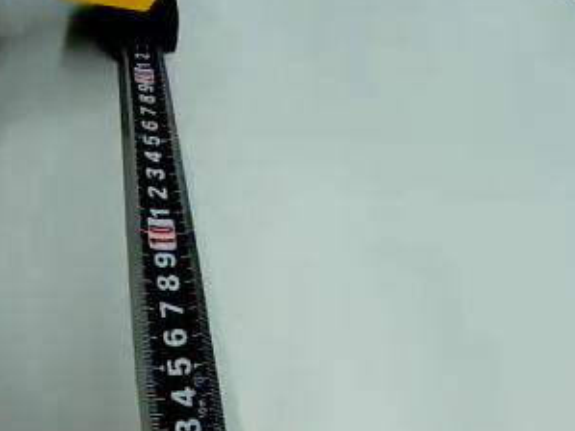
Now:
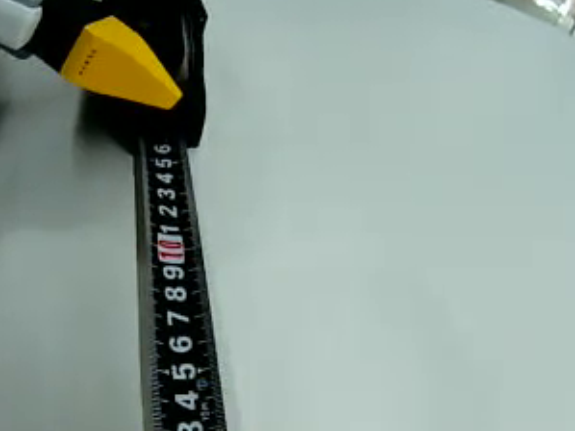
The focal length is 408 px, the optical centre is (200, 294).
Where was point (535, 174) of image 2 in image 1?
[502, 91]
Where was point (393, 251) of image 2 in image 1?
[355, 139]
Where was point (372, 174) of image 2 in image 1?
[336, 79]
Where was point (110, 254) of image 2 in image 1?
[96, 144]
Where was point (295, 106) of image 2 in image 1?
[265, 27]
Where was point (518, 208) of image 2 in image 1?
[482, 116]
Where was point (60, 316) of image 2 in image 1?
[50, 196]
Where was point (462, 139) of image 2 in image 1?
[427, 57]
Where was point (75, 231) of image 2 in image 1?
[65, 129]
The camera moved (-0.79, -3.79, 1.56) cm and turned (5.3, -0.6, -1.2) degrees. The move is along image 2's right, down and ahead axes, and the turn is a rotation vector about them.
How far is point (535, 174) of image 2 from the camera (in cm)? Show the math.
In image 1: (502, 91)
Lens distortion: too large to triangulate
Depth: about 19.4 cm
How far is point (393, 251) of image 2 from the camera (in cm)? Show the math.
In image 1: (355, 139)
Lens distortion: too large to triangulate
Depth: about 16.8 cm
